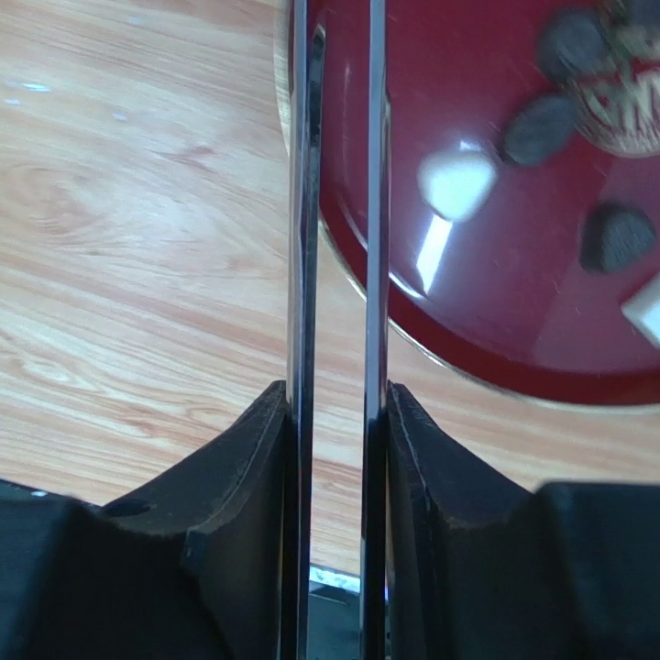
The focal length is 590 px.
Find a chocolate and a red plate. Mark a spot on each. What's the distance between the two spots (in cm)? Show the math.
Chocolate: pixel (618, 227), depth ≈ 25.4 cm
Red plate: pixel (503, 310), depth ≈ 28.8 cm
Offset across the image ≈ 5.3 cm
Depth offset = 28.8 - 25.4 = 3.4 cm
Distance = sqrt(offset across the image^2 + depth offset^2) = sqrt(5.3^2 + 3.4^2) = 6.3 cm
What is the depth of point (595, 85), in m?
0.251
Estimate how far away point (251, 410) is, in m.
0.120
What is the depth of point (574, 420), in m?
0.309
